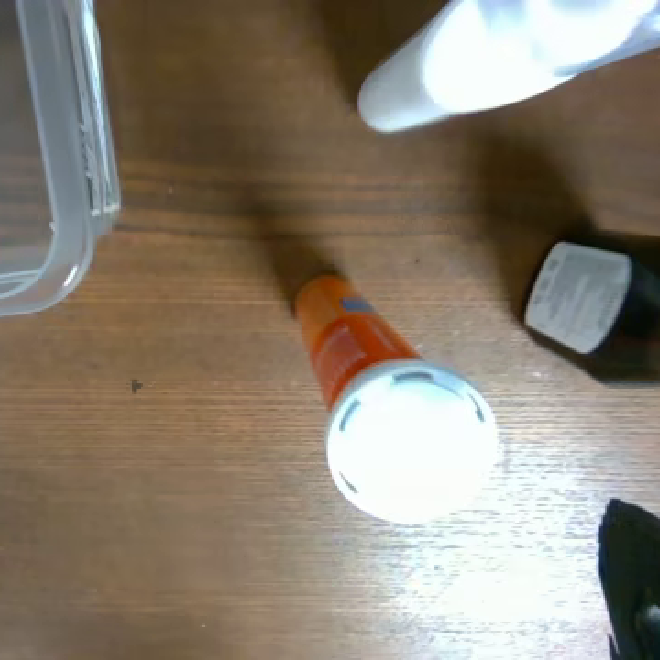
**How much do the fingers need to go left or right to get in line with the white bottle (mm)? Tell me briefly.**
Roughly 53 millimeters to the right for the white bottle.

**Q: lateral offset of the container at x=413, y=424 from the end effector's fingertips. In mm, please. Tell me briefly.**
Best guess: 28 millimeters to the right.

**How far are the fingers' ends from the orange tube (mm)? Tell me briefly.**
Distance is 69 millimeters.

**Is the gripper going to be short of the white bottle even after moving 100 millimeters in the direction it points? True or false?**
false

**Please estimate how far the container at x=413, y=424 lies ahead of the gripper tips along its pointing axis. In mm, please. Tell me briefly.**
Something like 27 millimeters.

